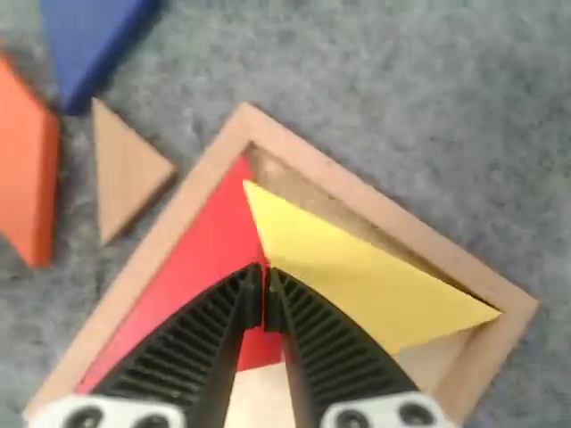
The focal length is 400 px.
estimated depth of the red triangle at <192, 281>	13.1 cm
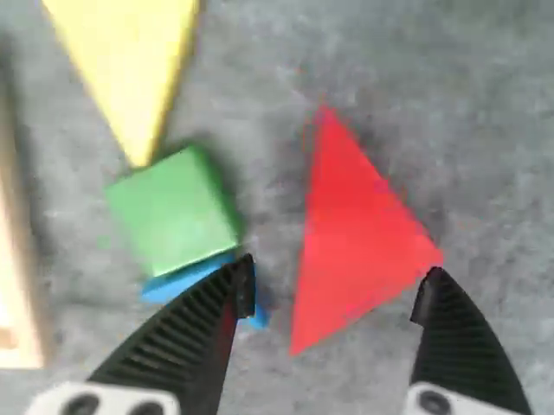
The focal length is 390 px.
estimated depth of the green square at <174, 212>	12.9 cm
